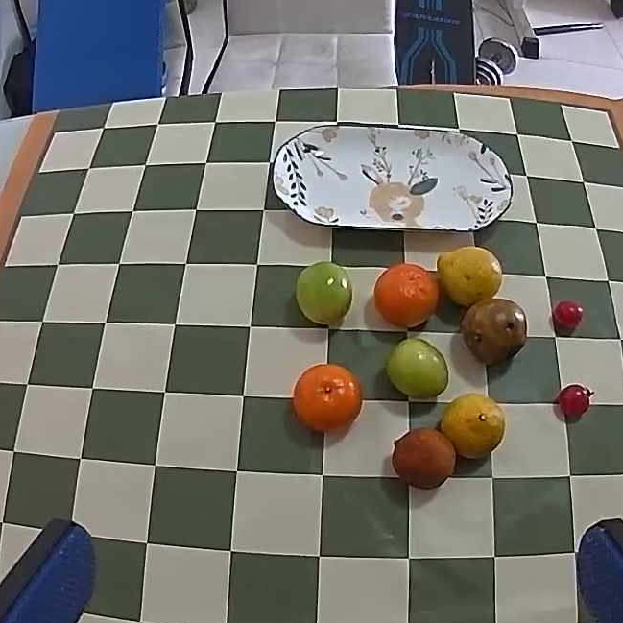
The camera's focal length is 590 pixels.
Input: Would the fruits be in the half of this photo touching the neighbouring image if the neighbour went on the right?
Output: yes
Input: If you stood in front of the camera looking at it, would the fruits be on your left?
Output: yes
